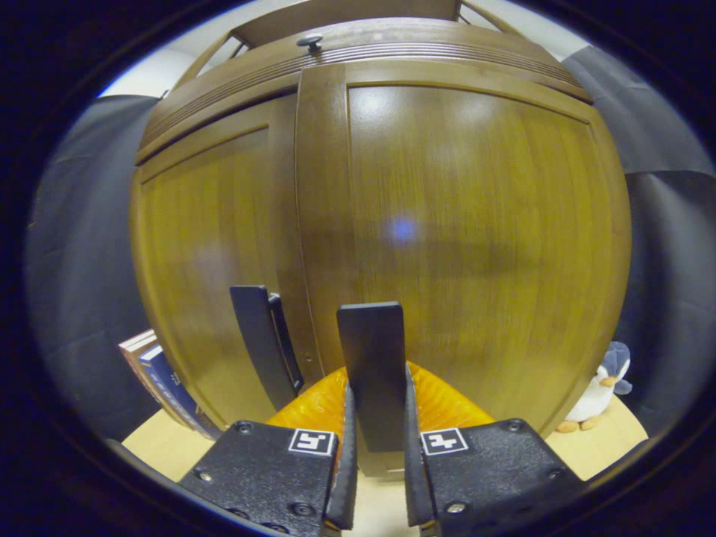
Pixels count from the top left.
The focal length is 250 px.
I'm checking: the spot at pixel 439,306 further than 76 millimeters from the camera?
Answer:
yep
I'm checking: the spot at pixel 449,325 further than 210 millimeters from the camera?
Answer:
nope
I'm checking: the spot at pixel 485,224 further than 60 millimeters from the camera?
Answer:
yep
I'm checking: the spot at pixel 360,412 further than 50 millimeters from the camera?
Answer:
yep
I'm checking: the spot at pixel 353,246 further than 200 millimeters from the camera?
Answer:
nope
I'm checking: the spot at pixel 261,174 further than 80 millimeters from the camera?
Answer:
yep
